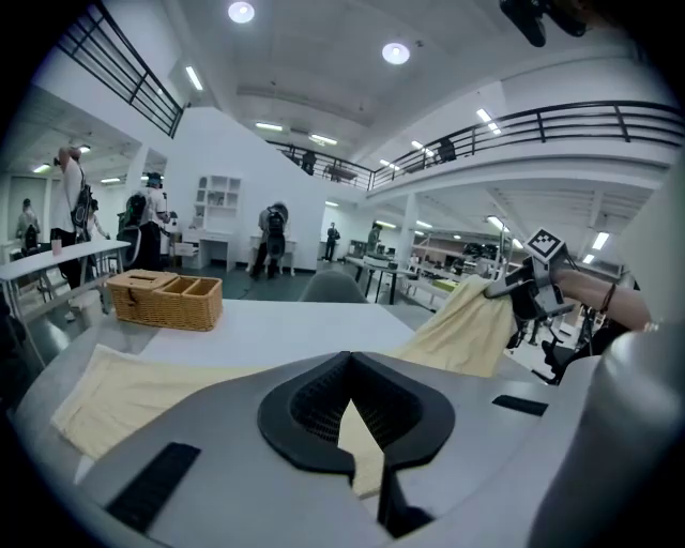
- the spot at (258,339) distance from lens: 13.0 inches
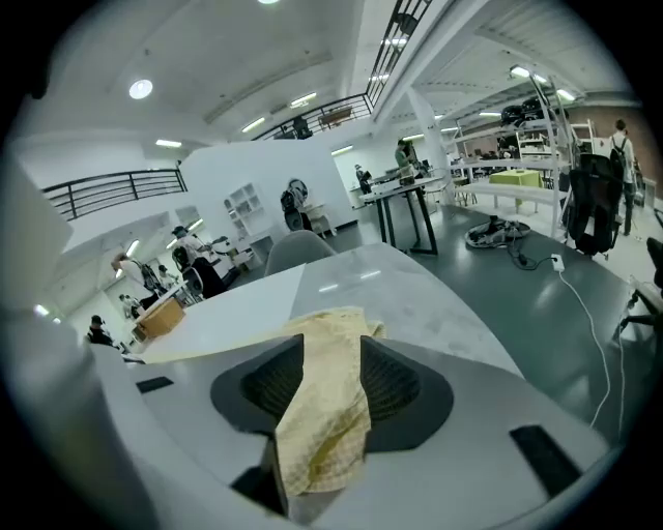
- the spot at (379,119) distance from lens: 134.5 inches
